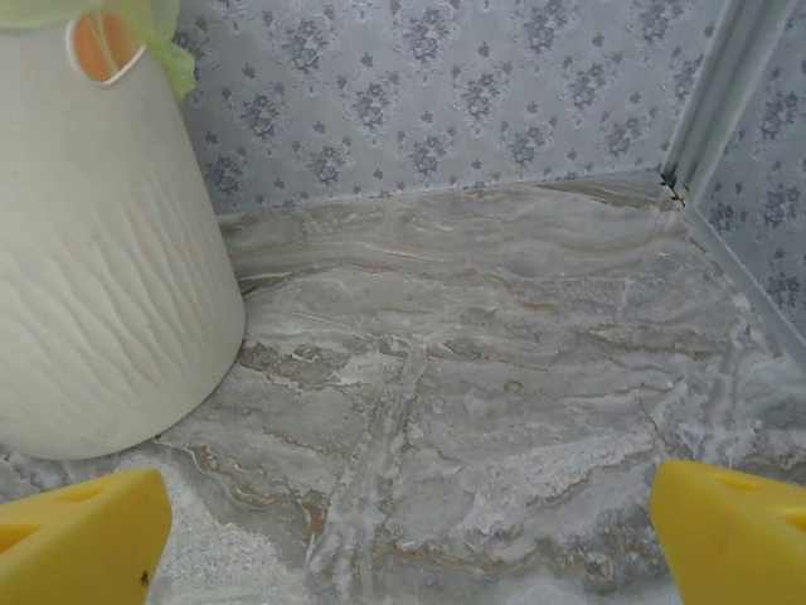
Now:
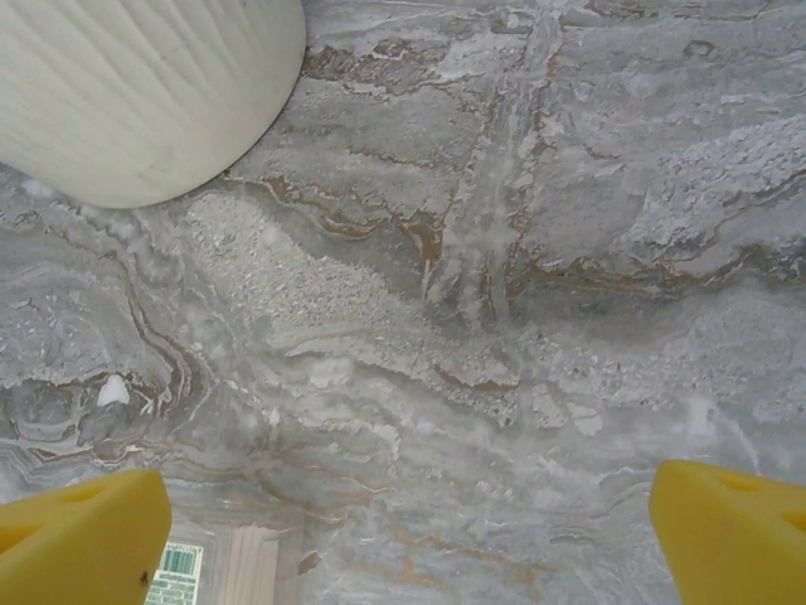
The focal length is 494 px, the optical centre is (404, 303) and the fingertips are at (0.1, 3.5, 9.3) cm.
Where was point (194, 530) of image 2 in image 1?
out of view
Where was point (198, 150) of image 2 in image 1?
[139, 423]
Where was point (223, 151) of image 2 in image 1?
[160, 423]
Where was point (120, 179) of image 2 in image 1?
[63, 441]
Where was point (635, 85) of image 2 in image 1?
[472, 406]
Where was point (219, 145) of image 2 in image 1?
[158, 419]
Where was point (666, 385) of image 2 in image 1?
out of view
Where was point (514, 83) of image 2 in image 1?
[392, 393]
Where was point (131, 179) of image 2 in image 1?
[73, 441]
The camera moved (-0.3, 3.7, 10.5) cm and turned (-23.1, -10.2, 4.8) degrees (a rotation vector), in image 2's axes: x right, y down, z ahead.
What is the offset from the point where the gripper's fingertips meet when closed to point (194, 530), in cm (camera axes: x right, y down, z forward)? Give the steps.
Same point in image 1: out of view, so can't triangulate
Depth by eye ≈ 20.5 cm
Right of the camera = (x − centre x) × depth / focal length = (194 − 404) × 20.5 / 494 = -8.7 cm
Down from the camera = (y − centre y) × depth / focal length = (530 − 303) × 20.5 / 494 = 9.4 cm
Offset = (right, down, depth) − fingertips = (-8.7, 9.4, 20.5) − (0.1, 3.5, 9.3) = (-8.8, 5.9, 11.2) cm
Between the fingers? no
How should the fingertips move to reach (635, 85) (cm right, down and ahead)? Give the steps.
Same point in image 1: (472, 406)
Lens distortion: small
With the camera's turn undone = (472, 406) rotated by (23.1, 10.2, -4.8) degrees = (566, 194)
Shift in y = 194 − 85 = 109 px
Pixels from centre = 194 − 303 = -109 px
Depth = (focal length × move down − pixels from centre × move ahead) / shift = (494 × 3.7 − (-109) × 10.5) / 109 = (1827.8 − (-1144.5)) / 109 = 2972.3 / 109 = 27.3 cm
Right of the camera ≈ 12.9 cm
Down from the camera ≈ -12.2 cm
Offset = (right, down, depth) − fingertips = (12.9, -12.2, 27.3) − (0.1, 3.5, 9.3) = (12.8, -15.7, 18.0) cm
Between the fingers? no
